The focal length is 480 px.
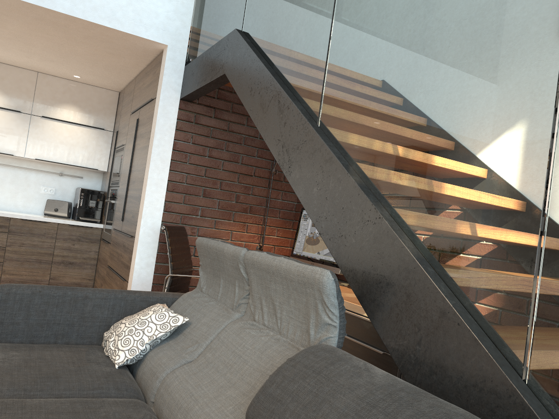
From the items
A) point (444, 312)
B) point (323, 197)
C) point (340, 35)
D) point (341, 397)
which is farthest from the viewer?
point (340, 35)

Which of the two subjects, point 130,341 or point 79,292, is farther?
point 79,292

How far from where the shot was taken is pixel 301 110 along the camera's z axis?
6.99 ft

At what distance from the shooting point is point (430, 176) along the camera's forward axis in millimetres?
1449

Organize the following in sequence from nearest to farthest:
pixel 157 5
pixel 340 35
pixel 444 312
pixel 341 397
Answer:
pixel 341 397 → pixel 444 312 → pixel 340 35 → pixel 157 5

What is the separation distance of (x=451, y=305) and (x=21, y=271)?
4.90 metres

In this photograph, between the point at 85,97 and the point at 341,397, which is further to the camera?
the point at 85,97

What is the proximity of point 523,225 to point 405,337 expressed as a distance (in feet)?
1.50

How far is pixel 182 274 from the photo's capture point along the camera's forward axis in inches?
144

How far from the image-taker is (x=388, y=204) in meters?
1.59

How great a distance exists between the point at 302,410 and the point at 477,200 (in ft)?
2.33

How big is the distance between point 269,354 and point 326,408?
535mm

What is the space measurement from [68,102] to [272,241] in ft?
9.63

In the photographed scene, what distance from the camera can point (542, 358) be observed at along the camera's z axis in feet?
3.54

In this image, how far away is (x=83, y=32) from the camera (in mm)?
3820

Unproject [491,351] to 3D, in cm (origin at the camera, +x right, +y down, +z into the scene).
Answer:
(51, 34, 116)

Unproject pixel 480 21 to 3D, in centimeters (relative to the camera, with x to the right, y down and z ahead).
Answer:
(57, -53, 137)

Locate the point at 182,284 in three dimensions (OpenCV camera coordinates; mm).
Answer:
(-743, 575, 3711)

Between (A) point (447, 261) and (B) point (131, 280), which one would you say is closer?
(A) point (447, 261)

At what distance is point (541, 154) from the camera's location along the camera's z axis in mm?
1148

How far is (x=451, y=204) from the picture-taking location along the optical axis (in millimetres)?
1367

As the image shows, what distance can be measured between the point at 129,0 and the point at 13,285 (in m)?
2.42

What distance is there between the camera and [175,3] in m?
3.85
